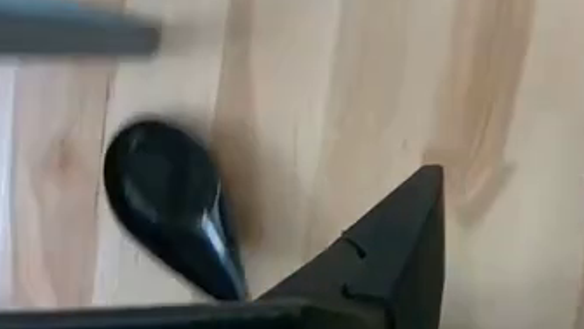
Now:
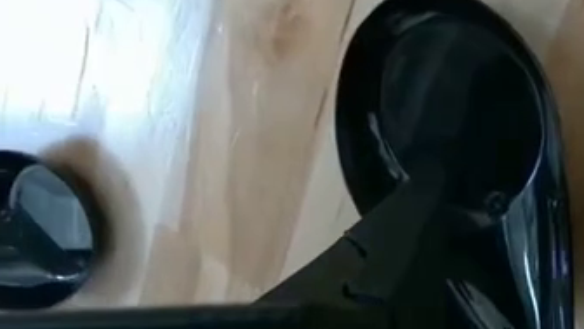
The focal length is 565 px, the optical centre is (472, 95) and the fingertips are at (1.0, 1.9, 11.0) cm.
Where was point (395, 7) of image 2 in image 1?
[130, 134]
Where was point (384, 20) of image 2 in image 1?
[125, 140]
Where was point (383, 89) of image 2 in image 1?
[129, 176]
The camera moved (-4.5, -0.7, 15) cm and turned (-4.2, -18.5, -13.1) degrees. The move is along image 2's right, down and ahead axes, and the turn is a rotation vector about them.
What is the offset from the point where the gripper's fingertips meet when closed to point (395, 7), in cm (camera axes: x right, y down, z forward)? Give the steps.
In image 1: (130, 134)
Lens distortion: too large to triangulate
Depth by eye ≈ 11.6 cm
Right of the camera = (x - centre x) · depth / focal length = (395 - 472) · 11.6 / 565 = -1.6 cm
Down from the camera = (y - centre y) · depth / focal length = (7 - 95) · 11.6 / 565 = -1.8 cm
Offset = (right, down, depth) - fingertips = (-1.6, -1.8, 11.6) - (1.0, 1.9, 11.0) = (-2.6, -3.7, 0.6) cm
Between the fingers? no
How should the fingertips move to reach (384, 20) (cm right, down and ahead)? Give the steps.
In image 1: (125, 140)
Lens distortion: too large to triangulate
Depth by eye ≈ 11.7 cm
Right of the camera = (x - centre x) · depth / focal length = (384 - 472) · 11.7 / 565 = -1.8 cm
Down from the camera = (y - centre y) · depth / focal length = (20 - 95) · 11.7 / 565 = -1.6 cm
Offset = (right, down, depth) - fingertips = (-1.8, -1.6, 11.7) - (1.0, 1.9, 11.0) = (-2.8, -3.5, 0.7) cm
Between the fingers? no
